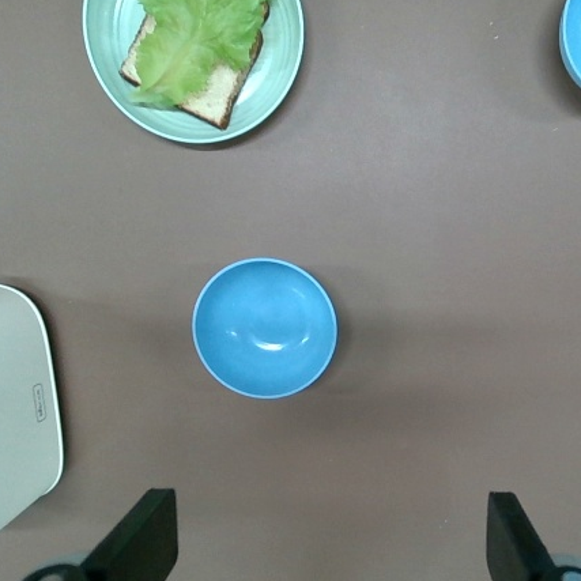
To reach the plate at pixel x=113, y=12, which way would the blue bowl at pixel x=264, y=317 need to slide across the image, right or left?
A. right B. left
Answer:
B
Fingers open to 60mm. Is the blue bowl at pixel x=264, y=317 too wide for them?
A. Yes B. No
Answer:
A
To bring the plate at pixel x=113, y=12 over to the blue bowl at pixel x=264, y=317, does the robot need to move it down or up in the image?
A. down B. up
Answer:
A
